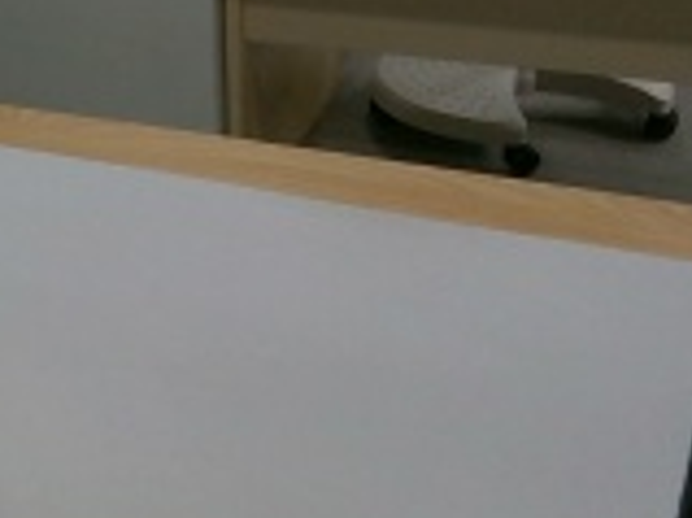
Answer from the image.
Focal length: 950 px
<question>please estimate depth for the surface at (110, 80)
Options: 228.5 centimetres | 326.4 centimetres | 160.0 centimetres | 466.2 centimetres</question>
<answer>160.0 centimetres</answer>
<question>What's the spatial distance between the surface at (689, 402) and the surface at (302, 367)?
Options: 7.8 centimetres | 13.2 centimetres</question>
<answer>13.2 centimetres</answer>
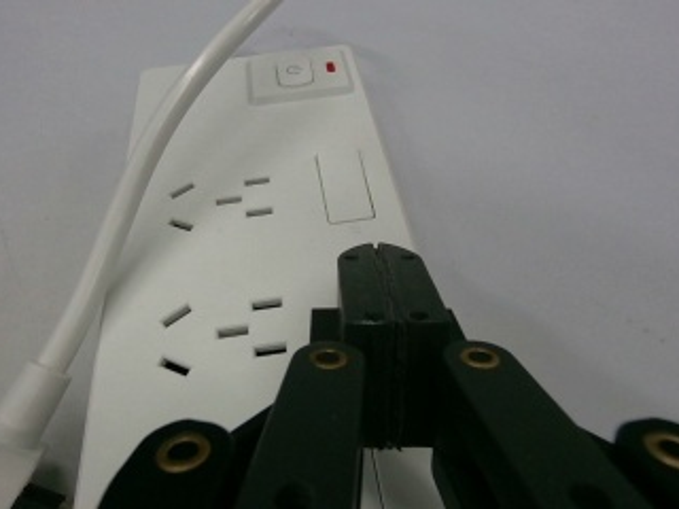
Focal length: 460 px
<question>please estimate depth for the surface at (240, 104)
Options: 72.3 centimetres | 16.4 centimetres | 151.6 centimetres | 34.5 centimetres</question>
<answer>16.4 centimetres</answer>
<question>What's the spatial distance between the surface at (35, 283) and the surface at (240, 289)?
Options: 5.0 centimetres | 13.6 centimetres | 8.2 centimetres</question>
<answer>8.2 centimetres</answer>
